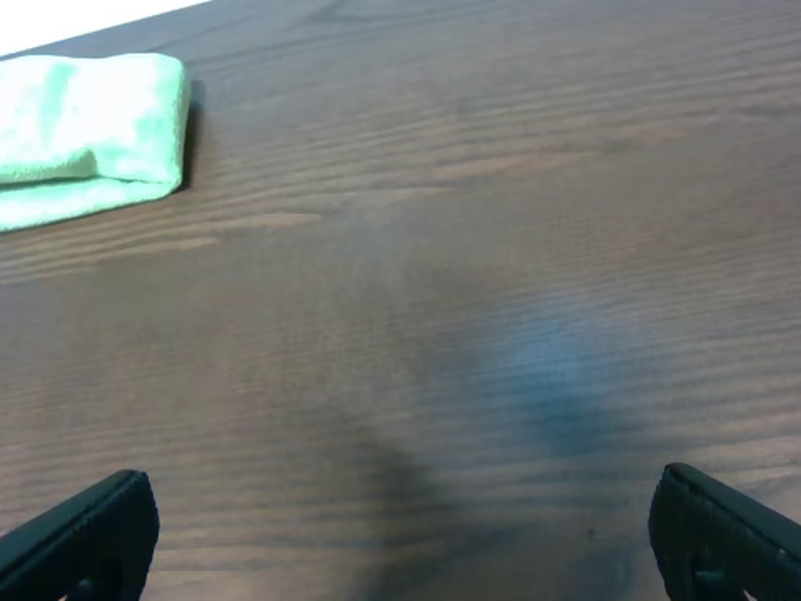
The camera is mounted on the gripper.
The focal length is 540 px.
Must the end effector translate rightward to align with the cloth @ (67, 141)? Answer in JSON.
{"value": false}

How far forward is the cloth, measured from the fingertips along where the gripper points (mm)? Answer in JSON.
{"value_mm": 282}

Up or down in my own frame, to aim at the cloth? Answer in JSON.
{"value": "up"}

